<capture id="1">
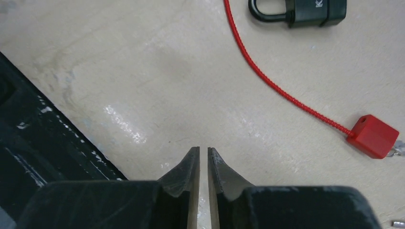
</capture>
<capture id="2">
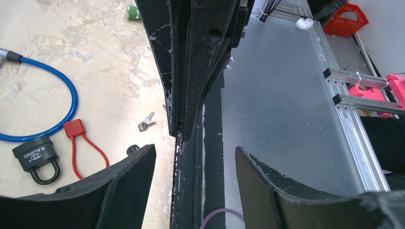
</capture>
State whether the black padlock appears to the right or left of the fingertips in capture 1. right
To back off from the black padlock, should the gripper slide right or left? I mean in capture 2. right
